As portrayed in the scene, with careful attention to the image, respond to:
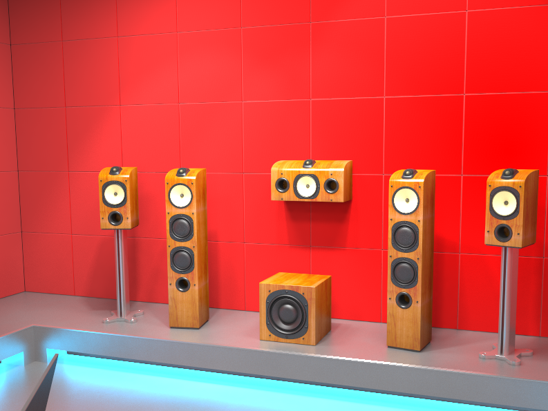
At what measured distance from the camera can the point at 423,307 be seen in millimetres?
3492

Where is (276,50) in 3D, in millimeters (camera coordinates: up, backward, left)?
(1049, -4199, -20)

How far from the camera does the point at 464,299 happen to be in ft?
12.7

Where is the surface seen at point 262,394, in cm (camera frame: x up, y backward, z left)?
(-110, -353, 6)

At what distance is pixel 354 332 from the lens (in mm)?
3878

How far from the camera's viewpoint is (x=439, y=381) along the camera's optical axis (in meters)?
3.19

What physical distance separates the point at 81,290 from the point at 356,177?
243 centimetres

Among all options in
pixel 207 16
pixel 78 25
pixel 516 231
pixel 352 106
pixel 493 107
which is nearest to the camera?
pixel 516 231

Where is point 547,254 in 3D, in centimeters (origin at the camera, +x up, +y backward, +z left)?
(-30, -368, -167)

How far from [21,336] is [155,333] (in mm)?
907

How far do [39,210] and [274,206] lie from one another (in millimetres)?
2034

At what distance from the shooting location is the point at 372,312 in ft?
13.5

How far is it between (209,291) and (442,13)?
2485 mm

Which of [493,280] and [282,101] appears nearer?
[493,280]

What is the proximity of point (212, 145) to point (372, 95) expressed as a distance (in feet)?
3.95

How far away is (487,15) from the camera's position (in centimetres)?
370

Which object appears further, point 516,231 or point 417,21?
point 417,21

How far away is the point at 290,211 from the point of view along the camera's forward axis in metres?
4.26

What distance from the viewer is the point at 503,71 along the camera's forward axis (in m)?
3.69

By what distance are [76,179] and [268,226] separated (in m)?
1.65

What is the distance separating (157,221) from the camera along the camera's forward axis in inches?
183

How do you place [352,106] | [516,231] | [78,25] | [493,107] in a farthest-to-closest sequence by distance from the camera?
[78,25]
[352,106]
[493,107]
[516,231]

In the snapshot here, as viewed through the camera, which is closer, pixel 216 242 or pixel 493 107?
pixel 493 107
